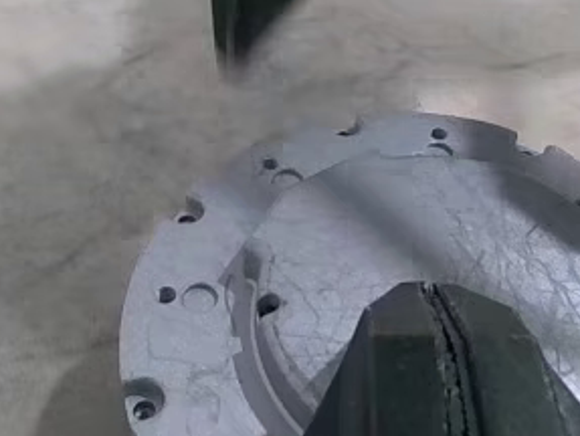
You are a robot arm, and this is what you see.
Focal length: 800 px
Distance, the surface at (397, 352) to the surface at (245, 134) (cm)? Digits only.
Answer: 11.4
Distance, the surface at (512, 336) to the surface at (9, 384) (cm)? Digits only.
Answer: 9.0
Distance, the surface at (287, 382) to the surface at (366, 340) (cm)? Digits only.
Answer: 2.7
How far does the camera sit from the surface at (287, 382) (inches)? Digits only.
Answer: 4.0
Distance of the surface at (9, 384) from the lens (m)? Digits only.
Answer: 0.133
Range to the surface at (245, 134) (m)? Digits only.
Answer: 0.182
